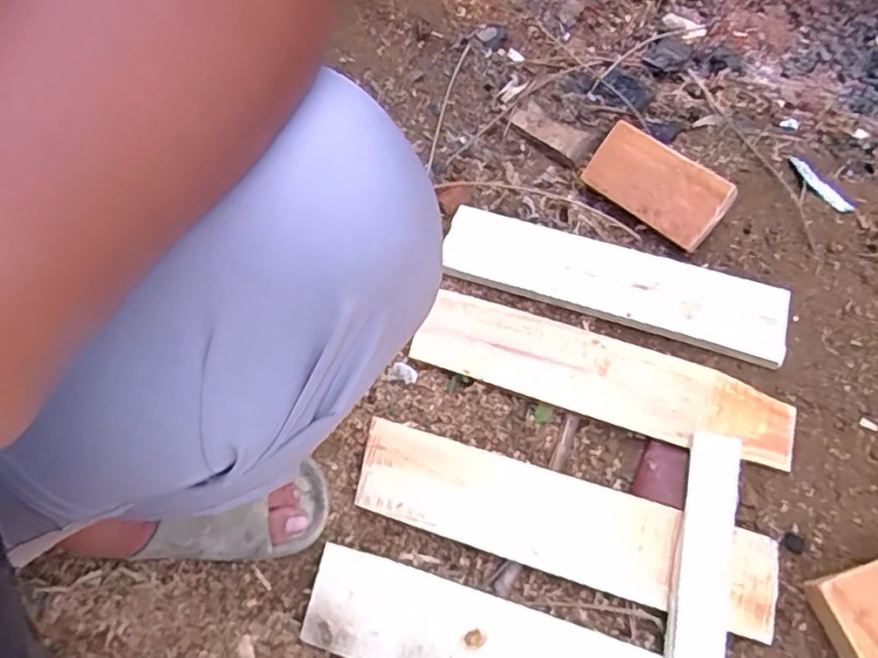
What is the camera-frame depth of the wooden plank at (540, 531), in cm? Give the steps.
Edge pixels: (362, 462), (777, 595)
Real size across the view ≈ 41.8 cm
Apparent size = sqrt((777 - 362)^2 + (595 - 462)^2) = 436 px
Focal length ≈ 630 px
Distance from the camera = focal length * real size / apparent size = 630 * 41.8 / 436 = 60.4 cm
